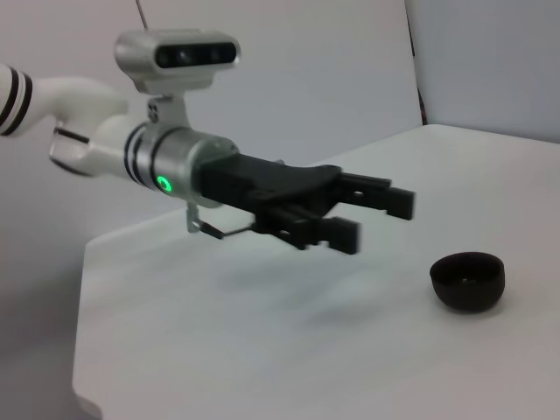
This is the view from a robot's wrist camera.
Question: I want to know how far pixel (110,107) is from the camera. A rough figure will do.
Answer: It's about 19 inches away.

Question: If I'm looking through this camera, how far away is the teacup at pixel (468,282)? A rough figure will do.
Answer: Around 16 inches.

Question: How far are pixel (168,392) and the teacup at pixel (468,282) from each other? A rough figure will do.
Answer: Estimated: 9 inches.

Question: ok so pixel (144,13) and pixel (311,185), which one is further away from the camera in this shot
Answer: The farther one is pixel (144,13).

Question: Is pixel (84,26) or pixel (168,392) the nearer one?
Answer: Going with pixel (168,392).

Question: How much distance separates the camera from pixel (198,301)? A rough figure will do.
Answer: That's 20 inches.

